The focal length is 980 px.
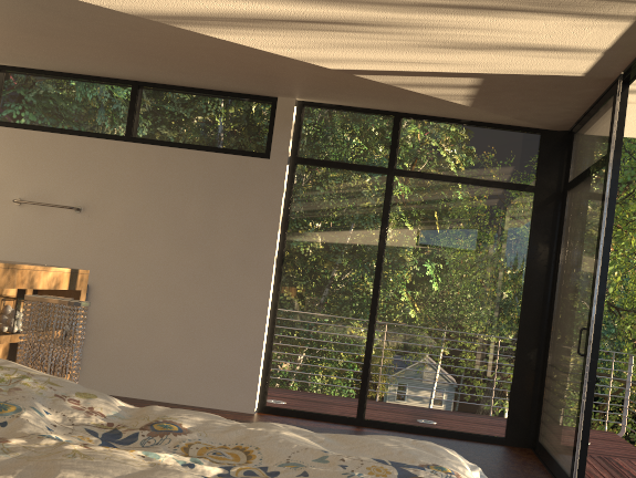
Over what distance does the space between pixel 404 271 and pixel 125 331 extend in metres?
2.22

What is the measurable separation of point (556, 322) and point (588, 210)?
1119mm

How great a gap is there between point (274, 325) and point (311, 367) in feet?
1.43

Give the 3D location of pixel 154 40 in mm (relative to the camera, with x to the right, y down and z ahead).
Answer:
(-840, -1024, 5120)

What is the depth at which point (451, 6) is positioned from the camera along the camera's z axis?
13.9 ft

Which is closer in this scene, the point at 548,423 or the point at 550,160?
the point at 548,423

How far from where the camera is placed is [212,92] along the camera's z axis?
7848mm

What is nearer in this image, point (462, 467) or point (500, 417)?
point (462, 467)

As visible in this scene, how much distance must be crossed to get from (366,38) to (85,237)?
12.5 ft

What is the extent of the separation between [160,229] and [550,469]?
3467 millimetres

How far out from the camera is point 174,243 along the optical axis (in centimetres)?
773

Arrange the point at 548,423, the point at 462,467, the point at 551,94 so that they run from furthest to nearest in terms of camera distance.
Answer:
the point at 548,423, the point at 551,94, the point at 462,467

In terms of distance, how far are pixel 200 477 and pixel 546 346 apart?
226 inches

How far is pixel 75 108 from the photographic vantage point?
796 centimetres

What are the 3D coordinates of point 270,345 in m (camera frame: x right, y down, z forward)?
(-0.37, 0.84, 7.71)

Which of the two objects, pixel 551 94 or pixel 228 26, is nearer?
pixel 228 26

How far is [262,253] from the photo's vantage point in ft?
25.1

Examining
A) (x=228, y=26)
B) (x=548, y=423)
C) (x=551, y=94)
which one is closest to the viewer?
(x=228, y=26)

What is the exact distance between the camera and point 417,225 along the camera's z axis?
765 centimetres

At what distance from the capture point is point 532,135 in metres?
7.60

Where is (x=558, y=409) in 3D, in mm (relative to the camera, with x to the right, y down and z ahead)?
(1607, 1146, 6455)

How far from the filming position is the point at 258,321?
7627 millimetres

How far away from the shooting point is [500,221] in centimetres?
759
